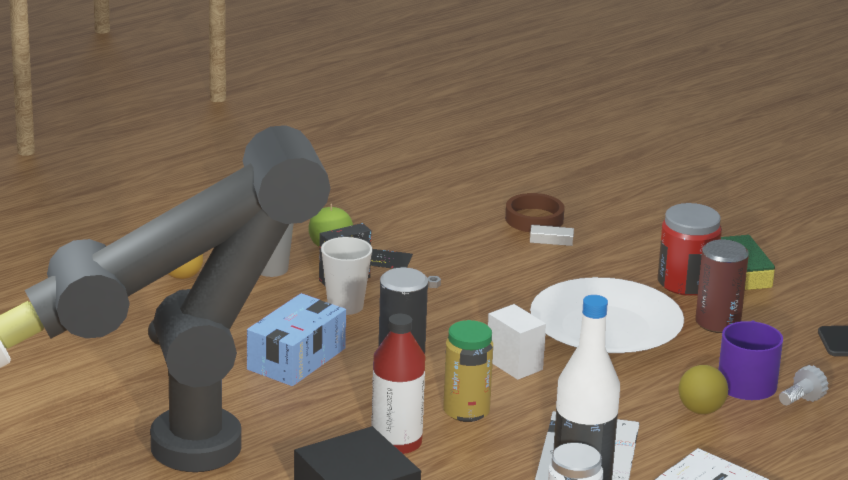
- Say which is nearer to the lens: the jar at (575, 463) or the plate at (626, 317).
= jar
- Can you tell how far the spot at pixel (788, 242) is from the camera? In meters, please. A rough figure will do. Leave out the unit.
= 3.5
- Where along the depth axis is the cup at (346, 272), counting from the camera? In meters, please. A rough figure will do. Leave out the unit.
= 3.2
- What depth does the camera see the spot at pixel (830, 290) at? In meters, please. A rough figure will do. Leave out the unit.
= 3.4
